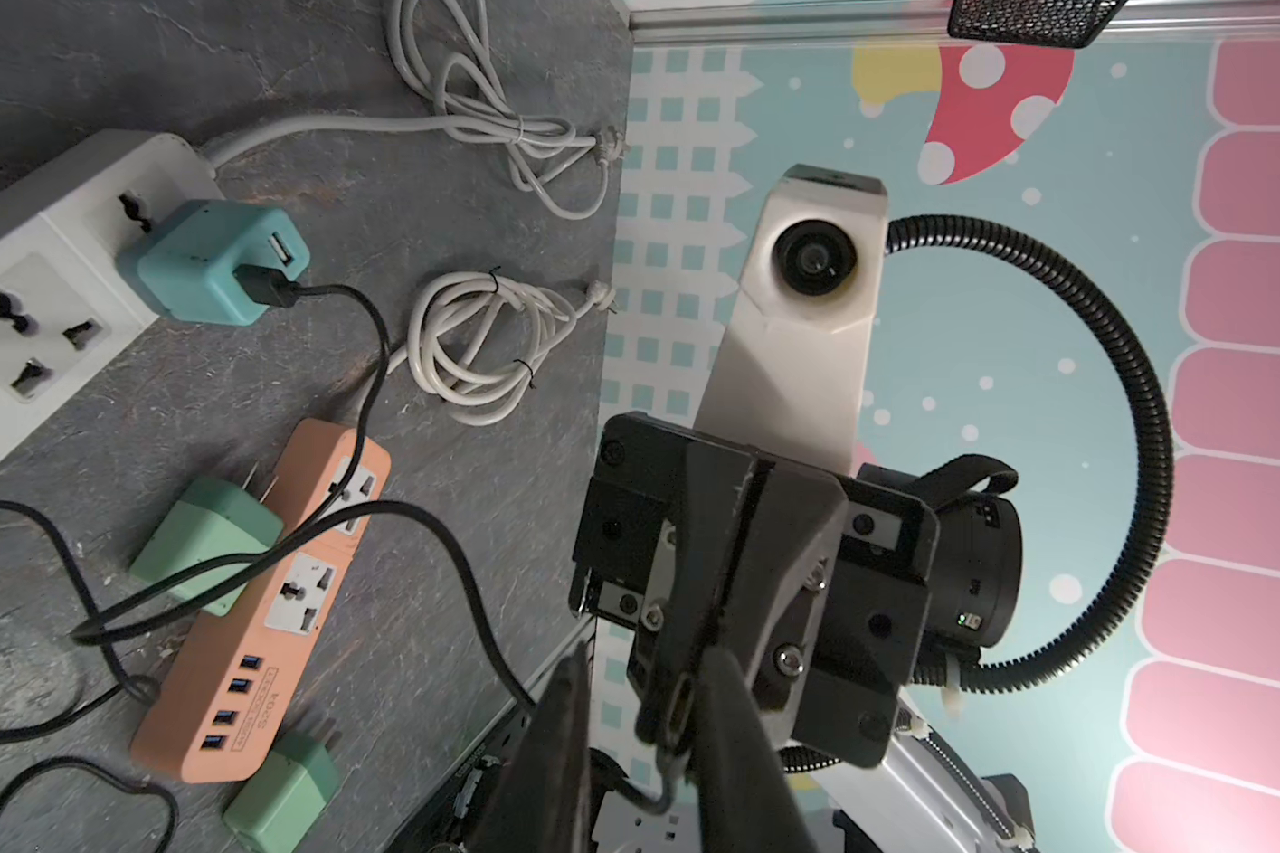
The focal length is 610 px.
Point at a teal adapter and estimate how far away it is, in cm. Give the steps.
Pixel: (181, 266)
Opposite edges: (159, 311), (282, 210)
Size in the image = √((282 - 159)² + (311 - 210)²) = 159 px
True size ≈ 5.5 cm
Depth = focal length × true size / size in the image = 610 × 5.5 / 159 = 21.1 cm
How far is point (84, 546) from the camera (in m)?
0.242
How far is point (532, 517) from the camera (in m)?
0.630
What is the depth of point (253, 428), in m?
0.308
